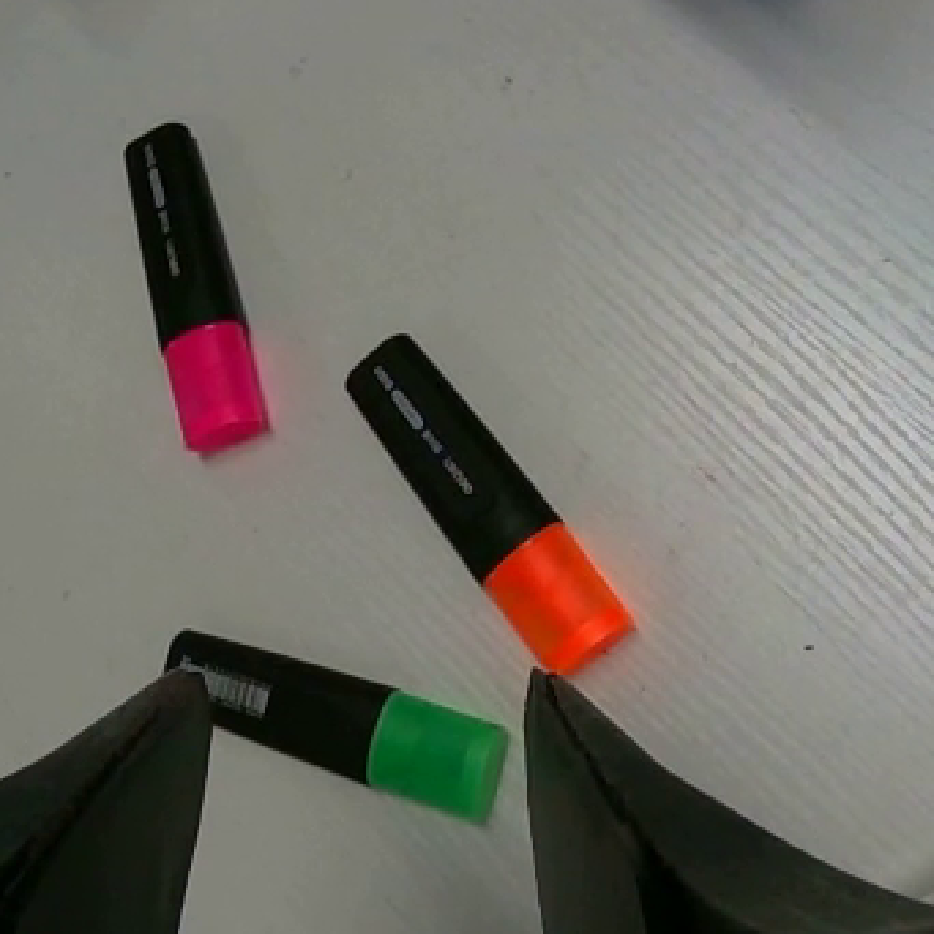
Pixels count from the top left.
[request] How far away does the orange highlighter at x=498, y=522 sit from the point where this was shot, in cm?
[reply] 28
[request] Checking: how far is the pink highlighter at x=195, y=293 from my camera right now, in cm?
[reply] 32
